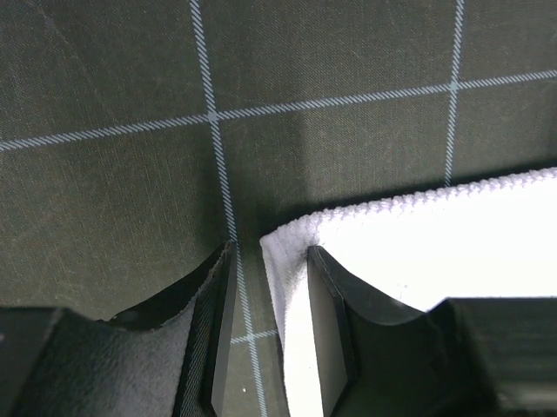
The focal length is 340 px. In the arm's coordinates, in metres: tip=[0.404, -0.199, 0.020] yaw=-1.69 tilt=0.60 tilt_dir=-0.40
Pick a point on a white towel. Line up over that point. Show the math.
White towel: at (476, 239)
Going straight down, the gripper lands at: (271, 252)
Gap right in the picture ≈ 0.102 m
Gap up in the picture ≈ -0.001 m
Picture right, in the arm's axes = (cos(yaw), sin(yaw)) = (cos(-1.69), sin(-1.69)) = (-0.119, -0.993)
Picture up, in the arm's axes = (-sin(yaw), cos(yaw)) = (0.993, -0.119)
Move = gap right × picture right + gap up × picture up = 0.102 × (-0.119, -0.993) + (-0.001) × (0.993, -0.119) = (-0.013, -0.101) m
Goal = tip + move = (0.404, -0.199) + (-0.013, -0.101) = (0.391, -0.300) m
Distance to move = √((-0.013)² + (-0.101)²) = 0.102 m
Lined up already (within 0.02 m)? 0.102 ≥ 0.02, so no
